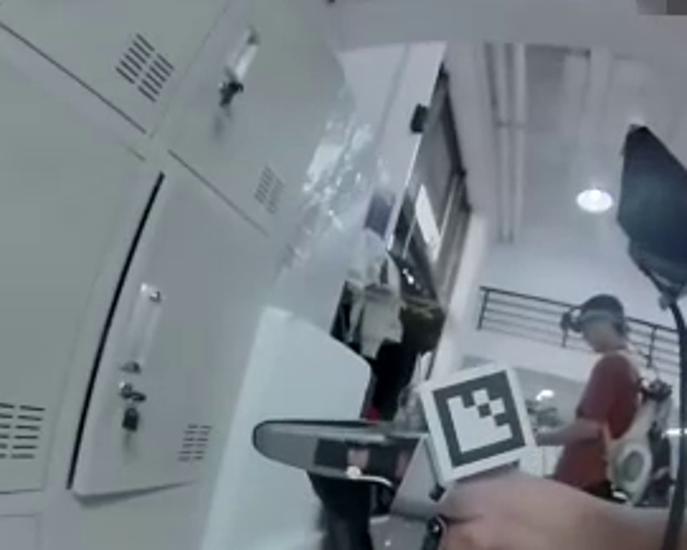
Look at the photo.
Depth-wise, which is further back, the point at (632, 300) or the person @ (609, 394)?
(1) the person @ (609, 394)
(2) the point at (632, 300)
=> 2
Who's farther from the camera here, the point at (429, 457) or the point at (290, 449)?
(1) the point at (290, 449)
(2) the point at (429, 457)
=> 1
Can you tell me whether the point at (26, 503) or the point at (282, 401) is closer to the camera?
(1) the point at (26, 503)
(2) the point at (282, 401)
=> 1
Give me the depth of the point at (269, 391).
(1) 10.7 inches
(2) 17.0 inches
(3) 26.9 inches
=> 3
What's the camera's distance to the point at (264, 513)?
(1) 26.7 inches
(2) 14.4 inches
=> 1
